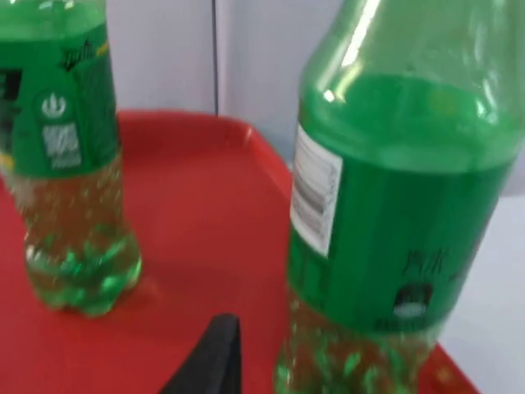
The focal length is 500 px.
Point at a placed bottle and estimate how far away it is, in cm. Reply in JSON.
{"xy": [394, 213], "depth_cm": 12.8}
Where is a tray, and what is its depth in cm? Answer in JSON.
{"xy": [206, 206], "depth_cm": 36.7}
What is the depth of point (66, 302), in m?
0.27
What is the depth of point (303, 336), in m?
0.18
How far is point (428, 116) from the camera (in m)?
0.12
